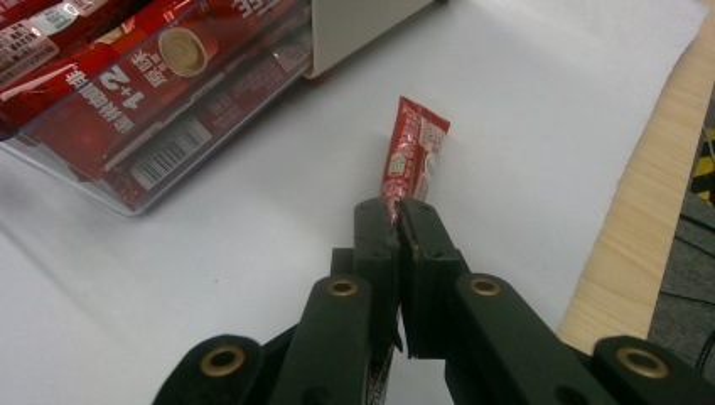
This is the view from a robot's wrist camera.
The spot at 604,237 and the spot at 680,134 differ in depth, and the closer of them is the spot at 604,237.
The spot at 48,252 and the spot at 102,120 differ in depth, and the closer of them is the spot at 102,120.
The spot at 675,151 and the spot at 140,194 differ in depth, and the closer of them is the spot at 140,194.
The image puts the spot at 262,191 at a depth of 16.5 cm.
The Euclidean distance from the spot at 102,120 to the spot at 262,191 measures 6.6 cm.
